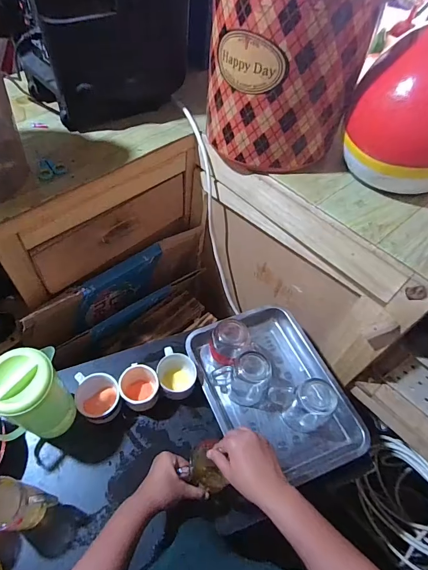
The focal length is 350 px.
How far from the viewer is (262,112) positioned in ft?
2.051

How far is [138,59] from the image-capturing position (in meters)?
0.695

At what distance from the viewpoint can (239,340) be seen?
28.27 inches

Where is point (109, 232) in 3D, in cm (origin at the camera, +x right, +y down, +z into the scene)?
(-24.7, -12.1, 79.5)

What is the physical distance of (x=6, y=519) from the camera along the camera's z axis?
0.481m

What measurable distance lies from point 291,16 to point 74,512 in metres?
0.876

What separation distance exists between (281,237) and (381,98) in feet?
0.973

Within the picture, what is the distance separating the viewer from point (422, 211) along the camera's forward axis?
0.678m

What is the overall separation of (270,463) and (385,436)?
58.9cm

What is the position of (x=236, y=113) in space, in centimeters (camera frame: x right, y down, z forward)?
(3.7, -31.1, 64.9)

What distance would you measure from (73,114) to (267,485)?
787 mm

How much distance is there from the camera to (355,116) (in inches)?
25.11

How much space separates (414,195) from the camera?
2.367ft

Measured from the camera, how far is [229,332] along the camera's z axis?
2.348ft

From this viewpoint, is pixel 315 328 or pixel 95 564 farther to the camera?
pixel 315 328

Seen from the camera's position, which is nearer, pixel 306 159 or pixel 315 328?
pixel 306 159

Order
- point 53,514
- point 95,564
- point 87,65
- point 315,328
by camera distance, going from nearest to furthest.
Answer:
point 95,564 → point 53,514 → point 87,65 → point 315,328

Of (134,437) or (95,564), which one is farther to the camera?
(134,437)

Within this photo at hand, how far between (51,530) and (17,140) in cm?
70.8

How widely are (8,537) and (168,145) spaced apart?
2.682ft

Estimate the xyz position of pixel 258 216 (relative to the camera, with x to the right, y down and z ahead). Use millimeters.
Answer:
(94, -152, 800)

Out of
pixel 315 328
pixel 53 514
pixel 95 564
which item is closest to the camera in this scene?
pixel 95 564

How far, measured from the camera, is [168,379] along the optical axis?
0.744 m
